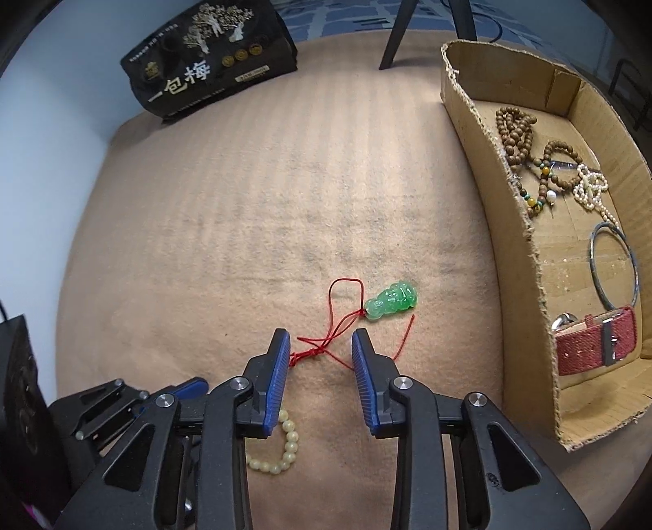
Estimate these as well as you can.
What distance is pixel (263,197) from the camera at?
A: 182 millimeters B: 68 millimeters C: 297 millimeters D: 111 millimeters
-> A: 182 millimeters
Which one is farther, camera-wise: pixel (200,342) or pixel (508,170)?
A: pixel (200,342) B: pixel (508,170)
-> A: pixel (200,342)
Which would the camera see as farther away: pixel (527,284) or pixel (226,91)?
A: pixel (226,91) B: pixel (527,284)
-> A: pixel (226,91)
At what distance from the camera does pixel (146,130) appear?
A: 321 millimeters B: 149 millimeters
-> A: 321 millimeters
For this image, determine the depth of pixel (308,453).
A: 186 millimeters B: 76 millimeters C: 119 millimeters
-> C: 119 millimeters
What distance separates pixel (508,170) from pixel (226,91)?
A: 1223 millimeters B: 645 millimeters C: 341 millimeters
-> C: 341 millimeters
